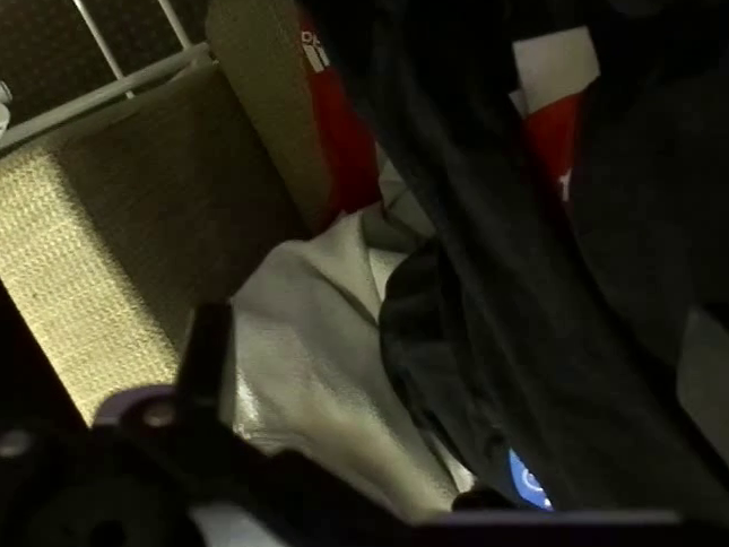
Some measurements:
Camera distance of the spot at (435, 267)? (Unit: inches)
~19.1 in
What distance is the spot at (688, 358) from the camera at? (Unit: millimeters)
~165 mm
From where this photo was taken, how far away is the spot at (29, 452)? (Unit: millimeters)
~103 mm
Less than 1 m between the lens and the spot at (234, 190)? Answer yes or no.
yes
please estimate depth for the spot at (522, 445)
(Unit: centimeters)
~43.6 cm
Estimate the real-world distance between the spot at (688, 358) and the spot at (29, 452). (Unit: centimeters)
~12.2 cm
